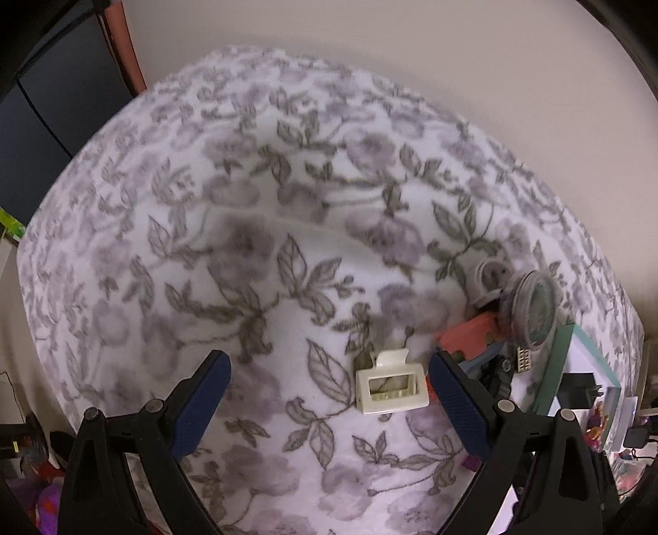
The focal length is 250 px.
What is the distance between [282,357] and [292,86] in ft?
1.239

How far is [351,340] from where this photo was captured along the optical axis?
0.200 m

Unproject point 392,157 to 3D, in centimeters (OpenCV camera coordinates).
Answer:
(7.5, -14.4, 26.0)

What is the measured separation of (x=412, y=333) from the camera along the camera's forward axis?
0.204 metres

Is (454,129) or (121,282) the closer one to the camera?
(121,282)

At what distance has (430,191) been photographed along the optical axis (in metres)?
0.247

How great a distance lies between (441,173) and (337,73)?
10.35 inches

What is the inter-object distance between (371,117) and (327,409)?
342 millimetres

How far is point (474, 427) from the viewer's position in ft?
0.212

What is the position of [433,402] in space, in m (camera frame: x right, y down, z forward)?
(0.091, 0.103, 0.187)

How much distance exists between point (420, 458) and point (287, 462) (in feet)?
0.373

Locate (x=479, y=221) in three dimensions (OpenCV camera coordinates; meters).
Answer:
(0.169, -0.069, 0.240)

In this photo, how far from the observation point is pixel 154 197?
0.758 ft

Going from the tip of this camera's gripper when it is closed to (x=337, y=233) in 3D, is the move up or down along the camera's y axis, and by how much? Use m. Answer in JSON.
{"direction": "up", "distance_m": 0.078}

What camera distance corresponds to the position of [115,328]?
0.613 ft

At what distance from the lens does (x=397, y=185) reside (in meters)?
0.246

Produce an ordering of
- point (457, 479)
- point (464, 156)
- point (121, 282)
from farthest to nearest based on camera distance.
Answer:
point (464, 156) → point (121, 282) → point (457, 479)

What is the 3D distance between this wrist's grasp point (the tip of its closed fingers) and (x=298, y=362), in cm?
7.2

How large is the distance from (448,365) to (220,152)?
30.5 centimetres

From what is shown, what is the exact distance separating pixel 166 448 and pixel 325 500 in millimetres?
183

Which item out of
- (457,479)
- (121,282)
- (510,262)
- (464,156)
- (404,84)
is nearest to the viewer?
(457,479)

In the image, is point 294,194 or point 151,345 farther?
point 294,194

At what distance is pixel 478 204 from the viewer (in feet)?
0.800

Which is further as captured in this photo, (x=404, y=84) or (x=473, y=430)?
(x=404, y=84)

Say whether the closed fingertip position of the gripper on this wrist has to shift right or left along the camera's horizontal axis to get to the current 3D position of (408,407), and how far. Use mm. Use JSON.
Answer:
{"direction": "right", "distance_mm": 58}

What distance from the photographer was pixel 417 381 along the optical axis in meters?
0.170

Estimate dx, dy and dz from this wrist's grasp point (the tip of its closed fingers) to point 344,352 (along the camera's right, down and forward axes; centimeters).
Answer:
(1.3, 2.1, 6.7)
